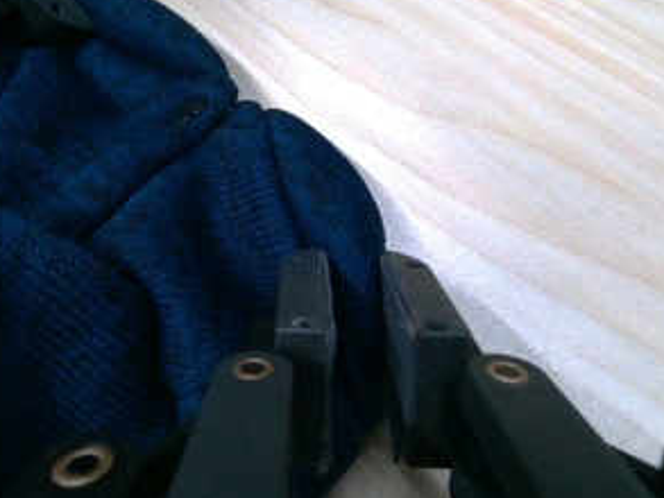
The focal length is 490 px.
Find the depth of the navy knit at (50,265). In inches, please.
3.1 in or so.
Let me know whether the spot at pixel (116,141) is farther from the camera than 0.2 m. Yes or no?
No.
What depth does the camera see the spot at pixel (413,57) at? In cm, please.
Roughly 14.6 cm from the viewpoint.
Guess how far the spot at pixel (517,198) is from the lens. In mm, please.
Around 126 mm.
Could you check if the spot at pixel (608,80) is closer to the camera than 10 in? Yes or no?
Yes.
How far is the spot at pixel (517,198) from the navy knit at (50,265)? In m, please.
I get 0.105 m.
